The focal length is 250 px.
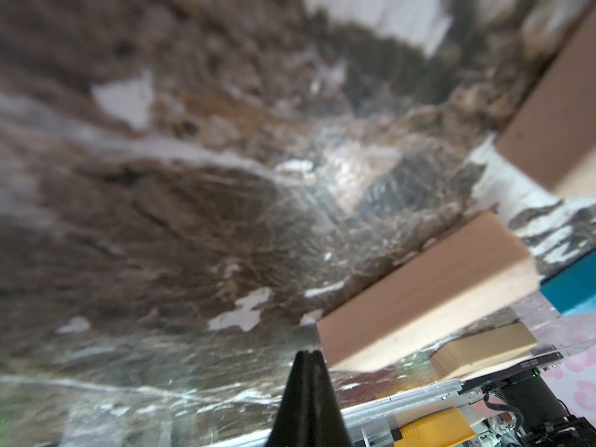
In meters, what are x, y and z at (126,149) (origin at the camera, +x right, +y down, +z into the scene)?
(-0.022, -0.009, 0.034)

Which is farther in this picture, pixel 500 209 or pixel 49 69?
pixel 500 209

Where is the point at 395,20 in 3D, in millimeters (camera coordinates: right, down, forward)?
(12, -23, 30)

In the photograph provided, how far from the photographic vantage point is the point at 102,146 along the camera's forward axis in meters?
0.03

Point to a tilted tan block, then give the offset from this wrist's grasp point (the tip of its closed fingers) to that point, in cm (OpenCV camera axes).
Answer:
(425, 295), offset (2.9, -3.3, -3.1)

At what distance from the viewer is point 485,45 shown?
0.03 metres

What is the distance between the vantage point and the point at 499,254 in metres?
0.06

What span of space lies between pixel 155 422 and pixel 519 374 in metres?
0.49

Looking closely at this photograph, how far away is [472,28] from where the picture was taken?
0.105ft

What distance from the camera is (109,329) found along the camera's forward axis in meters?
0.06

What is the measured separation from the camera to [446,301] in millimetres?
61

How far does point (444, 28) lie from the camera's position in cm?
3.1

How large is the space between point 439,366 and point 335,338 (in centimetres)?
12.9

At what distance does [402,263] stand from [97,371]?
0.300 feet

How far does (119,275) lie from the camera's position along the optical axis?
49mm

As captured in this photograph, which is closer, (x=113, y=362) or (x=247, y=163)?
(x=247, y=163)

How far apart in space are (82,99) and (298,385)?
0.08m
